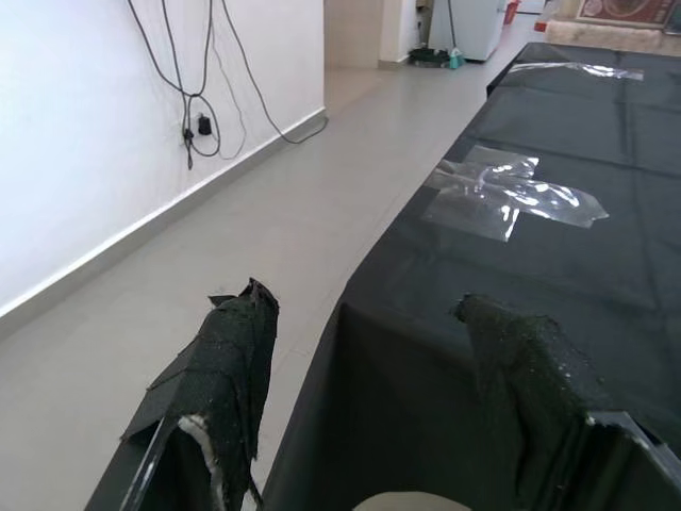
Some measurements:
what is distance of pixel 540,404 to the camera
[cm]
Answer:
7.0 centimetres
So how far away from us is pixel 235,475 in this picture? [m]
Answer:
0.071 metres
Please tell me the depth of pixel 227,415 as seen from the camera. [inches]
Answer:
2.7 inches
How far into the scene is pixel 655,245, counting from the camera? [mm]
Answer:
294 millimetres
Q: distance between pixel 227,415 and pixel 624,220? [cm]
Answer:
33.8 centimetres
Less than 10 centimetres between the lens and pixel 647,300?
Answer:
no
